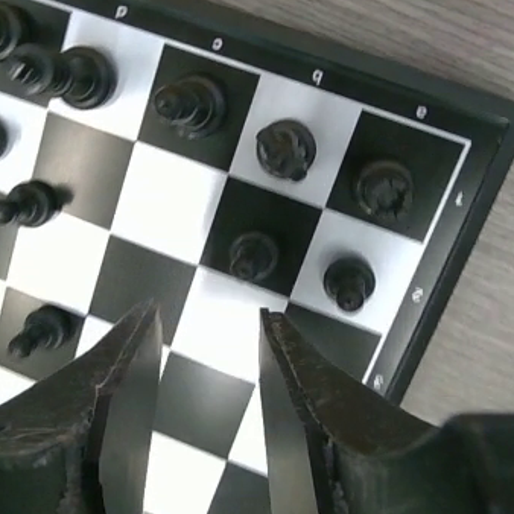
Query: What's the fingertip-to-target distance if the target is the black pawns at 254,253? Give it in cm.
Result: 4.3
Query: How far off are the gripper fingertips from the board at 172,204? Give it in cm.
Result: 5.3
